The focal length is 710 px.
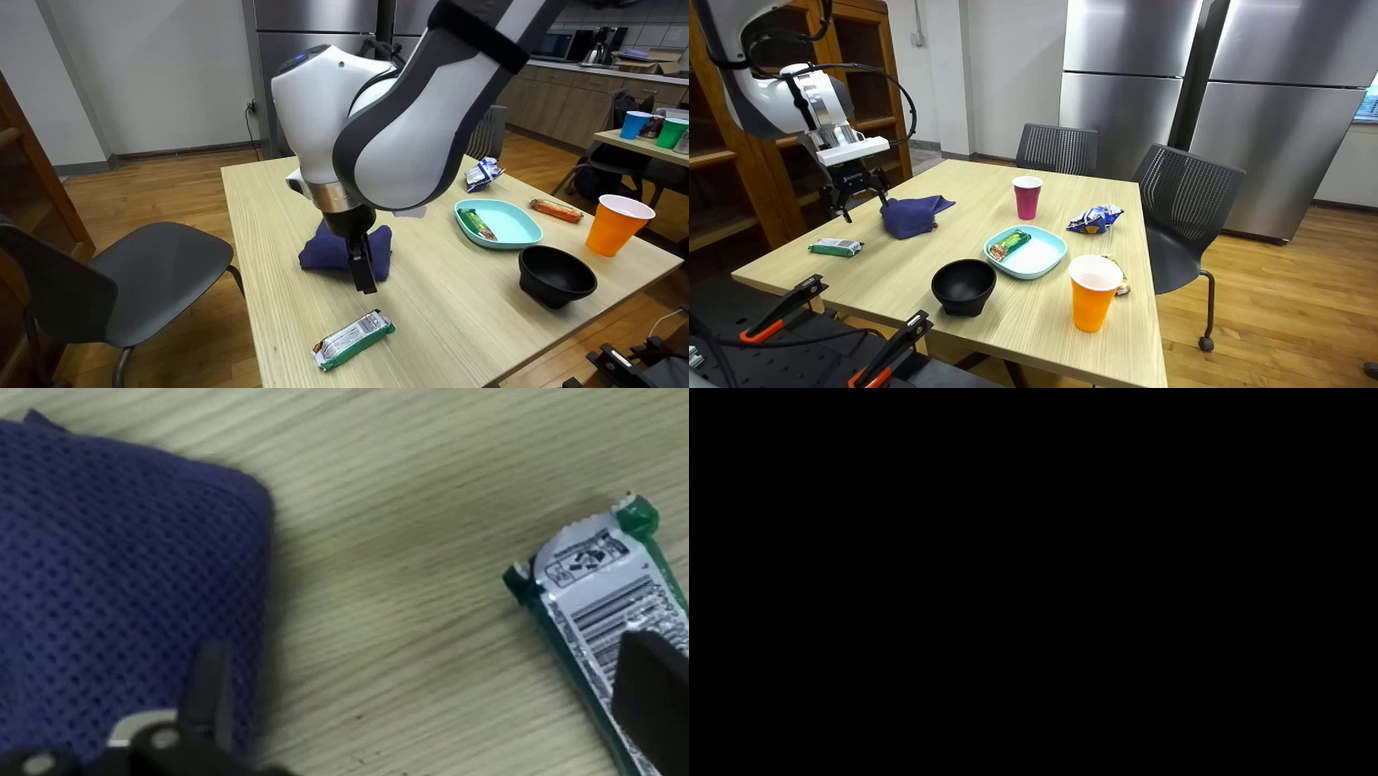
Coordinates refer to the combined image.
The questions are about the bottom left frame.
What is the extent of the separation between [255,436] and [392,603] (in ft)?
0.24

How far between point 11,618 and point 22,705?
23 millimetres

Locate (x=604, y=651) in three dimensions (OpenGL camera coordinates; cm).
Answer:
(7.6, -2.0, -21.8)

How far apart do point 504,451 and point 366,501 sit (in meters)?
0.05

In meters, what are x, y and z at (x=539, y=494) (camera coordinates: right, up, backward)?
(0.063, 0.029, -0.239)

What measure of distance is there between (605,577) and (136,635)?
0.14 metres

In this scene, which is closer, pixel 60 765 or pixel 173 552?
pixel 60 765

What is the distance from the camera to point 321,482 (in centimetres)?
23.9

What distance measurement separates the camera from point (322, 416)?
0.780 ft

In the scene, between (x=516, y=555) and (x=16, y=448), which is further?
(x=516, y=555)

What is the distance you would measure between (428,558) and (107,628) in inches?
4.32

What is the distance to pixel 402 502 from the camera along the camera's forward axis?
24.0 cm

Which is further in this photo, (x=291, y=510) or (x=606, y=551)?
(x=291, y=510)

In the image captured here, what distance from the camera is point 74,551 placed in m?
0.18

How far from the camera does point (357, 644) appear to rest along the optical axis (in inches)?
9.60

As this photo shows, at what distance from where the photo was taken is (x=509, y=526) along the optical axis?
24.0 cm

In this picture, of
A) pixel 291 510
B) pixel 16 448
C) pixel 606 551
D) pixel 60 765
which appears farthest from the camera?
pixel 291 510

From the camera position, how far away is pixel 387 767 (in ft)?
0.81

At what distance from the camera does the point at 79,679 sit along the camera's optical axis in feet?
0.58

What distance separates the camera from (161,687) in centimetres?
18.5

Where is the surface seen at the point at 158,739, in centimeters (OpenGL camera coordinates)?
(-2.9, -2.4, -10.8)

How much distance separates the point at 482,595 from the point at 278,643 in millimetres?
70

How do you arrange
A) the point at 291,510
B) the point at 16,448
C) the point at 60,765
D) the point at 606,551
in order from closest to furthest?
the point at 60,765 → the point at 16,448 → the point at 606,551 → the point at 291,510
